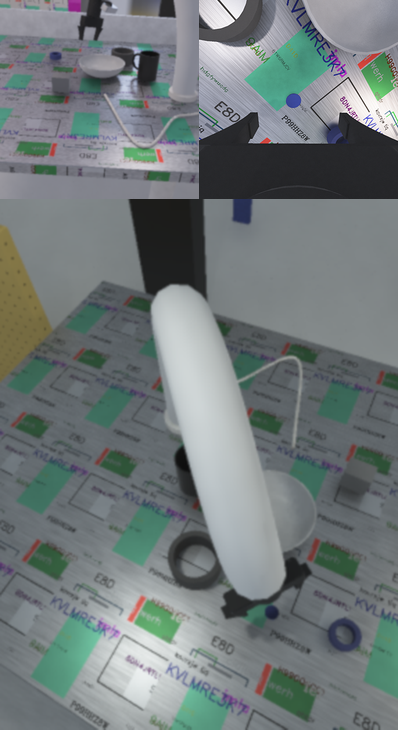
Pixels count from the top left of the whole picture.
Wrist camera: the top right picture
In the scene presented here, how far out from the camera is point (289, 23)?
6.98 inches

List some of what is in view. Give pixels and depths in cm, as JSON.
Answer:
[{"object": "coin", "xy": [293, 100], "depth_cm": 21.7}]

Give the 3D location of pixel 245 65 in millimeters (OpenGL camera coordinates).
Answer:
(-73, 47, -185)

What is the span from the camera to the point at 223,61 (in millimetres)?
178

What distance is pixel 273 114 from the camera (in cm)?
22.1

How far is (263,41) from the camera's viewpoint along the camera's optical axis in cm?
17.9

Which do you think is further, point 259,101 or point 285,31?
point 259,101

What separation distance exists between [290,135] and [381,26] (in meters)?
0.217

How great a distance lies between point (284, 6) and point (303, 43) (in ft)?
0.164

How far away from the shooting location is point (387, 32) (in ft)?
0.594

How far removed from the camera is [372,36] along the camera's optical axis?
0.185 meters

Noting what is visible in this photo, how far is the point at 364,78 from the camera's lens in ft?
0.753

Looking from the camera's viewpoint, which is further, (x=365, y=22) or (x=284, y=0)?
(x=365, y=22)

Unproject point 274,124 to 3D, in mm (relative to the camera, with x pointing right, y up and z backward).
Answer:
(-41, -42, -228)

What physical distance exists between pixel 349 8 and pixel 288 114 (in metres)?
0.177

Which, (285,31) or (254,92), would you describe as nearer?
(285,31)

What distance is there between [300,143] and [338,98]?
0.107 m

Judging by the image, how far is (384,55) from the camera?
221 mm
